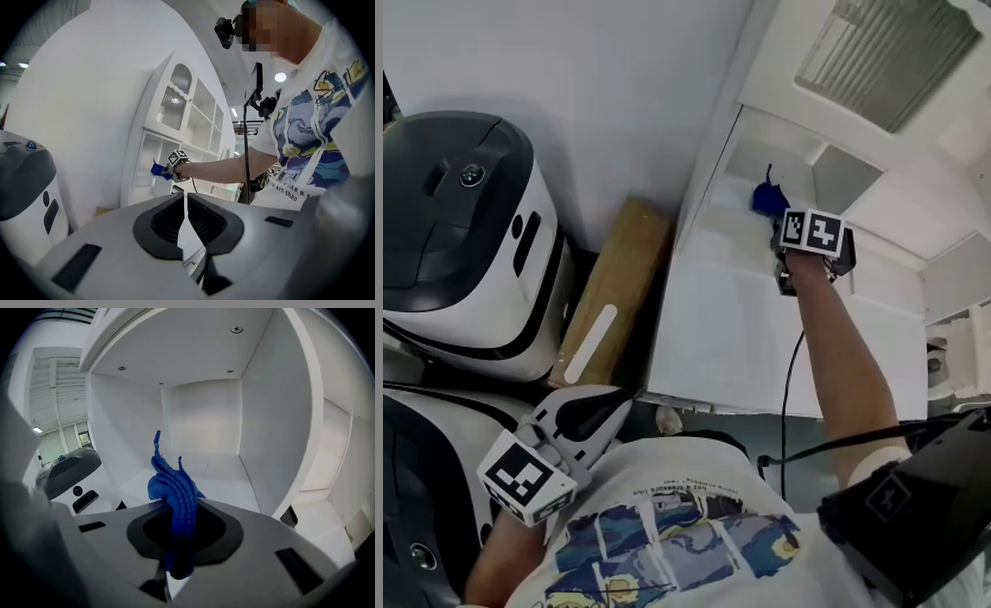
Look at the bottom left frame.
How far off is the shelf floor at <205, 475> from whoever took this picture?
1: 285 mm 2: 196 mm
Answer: 2
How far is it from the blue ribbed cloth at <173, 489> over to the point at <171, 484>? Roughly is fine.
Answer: 6 mm
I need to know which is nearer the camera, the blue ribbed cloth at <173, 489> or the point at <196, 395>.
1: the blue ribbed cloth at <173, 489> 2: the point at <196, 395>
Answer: 1
